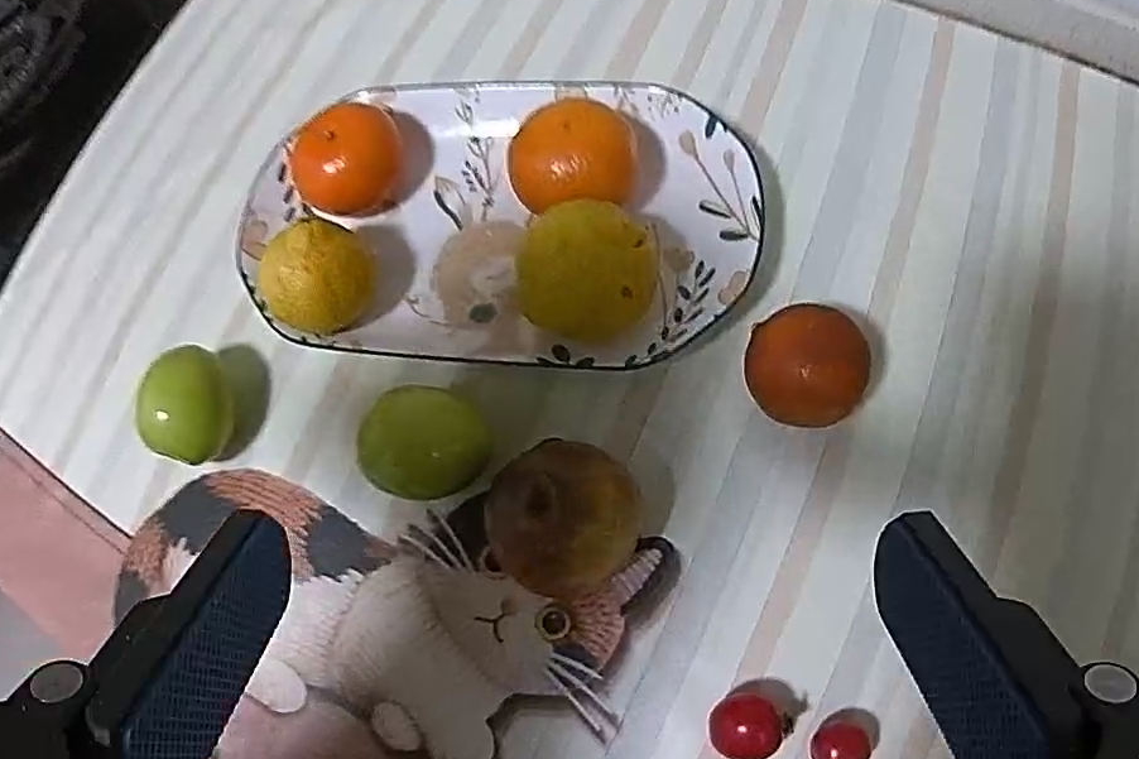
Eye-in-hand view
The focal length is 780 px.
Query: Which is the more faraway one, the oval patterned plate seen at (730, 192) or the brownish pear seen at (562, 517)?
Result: The oval patterned plate.
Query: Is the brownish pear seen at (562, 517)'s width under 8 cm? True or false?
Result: True.
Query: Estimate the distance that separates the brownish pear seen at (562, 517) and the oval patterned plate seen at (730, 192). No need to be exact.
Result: Somewhere around 18 cm.
